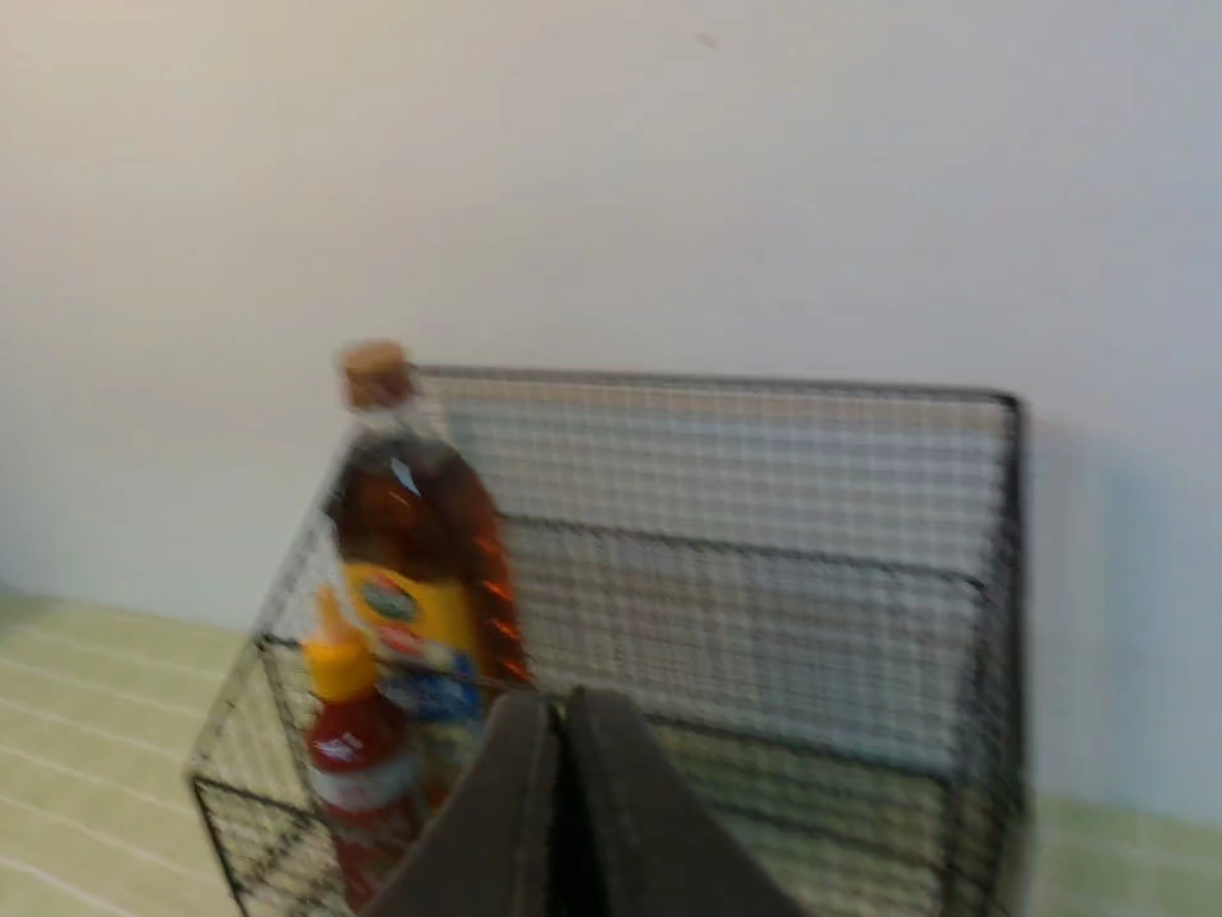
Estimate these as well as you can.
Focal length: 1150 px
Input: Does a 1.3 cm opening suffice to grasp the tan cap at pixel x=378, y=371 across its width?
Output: No
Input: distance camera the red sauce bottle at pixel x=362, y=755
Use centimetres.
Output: It's 54.6 cm away.
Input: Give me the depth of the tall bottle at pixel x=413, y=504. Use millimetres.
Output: Somewhere near 523 mm.
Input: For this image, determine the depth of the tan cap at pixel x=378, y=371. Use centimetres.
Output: About 50.5 cm from the camera.
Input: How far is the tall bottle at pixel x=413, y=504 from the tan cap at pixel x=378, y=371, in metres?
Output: Approximately 0.063 m.
